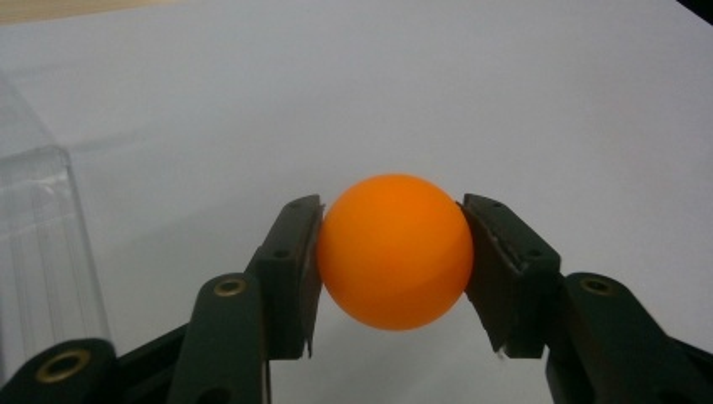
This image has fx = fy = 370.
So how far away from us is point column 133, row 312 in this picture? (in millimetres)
I'd say 156 millimetres.

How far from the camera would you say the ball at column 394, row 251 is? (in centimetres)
That's 7.4 centimetres.

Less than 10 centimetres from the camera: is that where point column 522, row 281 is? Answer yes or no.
Yes

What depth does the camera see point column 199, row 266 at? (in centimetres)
Estimated at 17.0 centimetres.

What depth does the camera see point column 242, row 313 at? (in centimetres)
Somewhere near 6.3 centimetres.

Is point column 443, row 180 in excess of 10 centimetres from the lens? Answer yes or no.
Yes

